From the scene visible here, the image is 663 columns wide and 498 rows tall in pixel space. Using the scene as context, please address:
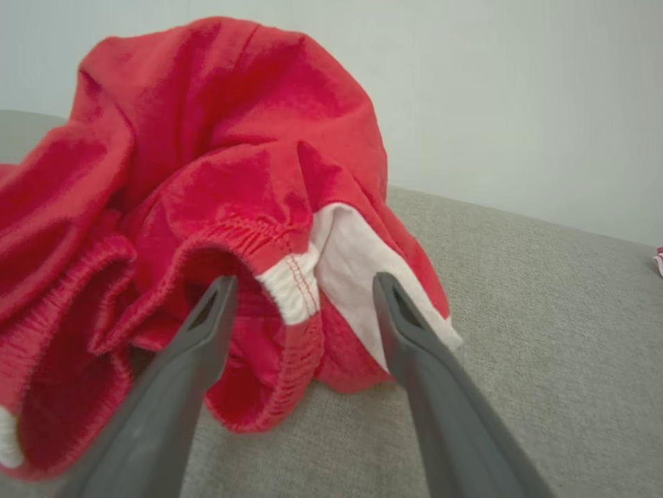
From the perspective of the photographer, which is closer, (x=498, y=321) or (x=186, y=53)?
(x=186, y=53)

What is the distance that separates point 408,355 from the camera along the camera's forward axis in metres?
0.080

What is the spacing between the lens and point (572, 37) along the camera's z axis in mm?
389

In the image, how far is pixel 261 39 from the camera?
14.9 centimetres

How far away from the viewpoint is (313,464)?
12.4 centimetres

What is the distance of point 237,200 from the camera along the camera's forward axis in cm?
12.7

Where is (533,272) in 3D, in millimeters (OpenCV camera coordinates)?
(146, 17, 247)

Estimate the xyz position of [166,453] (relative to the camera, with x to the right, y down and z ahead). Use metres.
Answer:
(-0.031, 0.039, 0.059)

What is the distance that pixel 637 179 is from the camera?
44.1 centimetres

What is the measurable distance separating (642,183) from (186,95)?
548 millimetres

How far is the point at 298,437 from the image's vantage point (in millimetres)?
131

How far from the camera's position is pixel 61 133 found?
116mm

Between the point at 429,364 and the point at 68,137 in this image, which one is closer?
the point at 429,364

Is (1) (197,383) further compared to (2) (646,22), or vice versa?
(2) (646,22)

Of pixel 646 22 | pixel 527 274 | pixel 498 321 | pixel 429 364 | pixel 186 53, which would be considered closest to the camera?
pixel 429 364

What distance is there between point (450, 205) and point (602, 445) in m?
0.228

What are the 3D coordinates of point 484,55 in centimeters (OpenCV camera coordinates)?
(18.1, -22.8, 41.9)

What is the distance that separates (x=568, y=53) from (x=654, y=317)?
320mm

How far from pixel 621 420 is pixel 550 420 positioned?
39 mm

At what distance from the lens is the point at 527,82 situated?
42.2 cm

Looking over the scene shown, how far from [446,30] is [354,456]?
463 millimetres

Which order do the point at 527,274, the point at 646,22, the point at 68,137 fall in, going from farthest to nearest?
the point at 646,22 > the point at 527,274 > the point at 68,137

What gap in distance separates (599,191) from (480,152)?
0.535 feet
